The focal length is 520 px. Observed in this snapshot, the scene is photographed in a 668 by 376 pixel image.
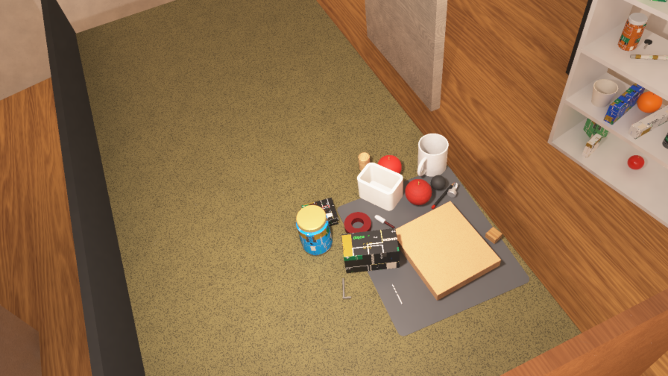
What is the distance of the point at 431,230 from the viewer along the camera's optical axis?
1260 millimetres

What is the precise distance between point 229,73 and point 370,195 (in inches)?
29.22

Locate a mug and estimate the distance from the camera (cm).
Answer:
(432, 162), 134.9 cm

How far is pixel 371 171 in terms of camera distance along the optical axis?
137.4 centimetres

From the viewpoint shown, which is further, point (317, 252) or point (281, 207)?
point (281, 207)

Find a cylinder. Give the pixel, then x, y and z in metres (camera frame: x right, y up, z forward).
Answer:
(363, 160), at (0.080, 0.074, 1.395)

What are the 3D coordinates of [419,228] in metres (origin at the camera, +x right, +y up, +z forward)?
(0.209, -0.100, 1.266)

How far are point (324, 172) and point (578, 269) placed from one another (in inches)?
44.23

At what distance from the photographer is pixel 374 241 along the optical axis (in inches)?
47.25

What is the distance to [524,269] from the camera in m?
1.20

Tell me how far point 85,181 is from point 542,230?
1.65 meters

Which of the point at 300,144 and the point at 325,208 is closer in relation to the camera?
the point at 325,208

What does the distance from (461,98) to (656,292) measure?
120.5cm

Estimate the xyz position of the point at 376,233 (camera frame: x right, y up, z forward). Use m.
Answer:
(0.101, -0.106, 1.213)

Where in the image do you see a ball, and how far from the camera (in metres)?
[438,182], 1.337 metres

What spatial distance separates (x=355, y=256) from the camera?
46.58 inches

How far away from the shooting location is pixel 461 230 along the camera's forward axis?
4.098ft

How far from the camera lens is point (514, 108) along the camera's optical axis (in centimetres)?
248.1

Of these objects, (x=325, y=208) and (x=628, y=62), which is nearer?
(x=325, y=208)

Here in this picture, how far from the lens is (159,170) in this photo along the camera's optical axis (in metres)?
1.52
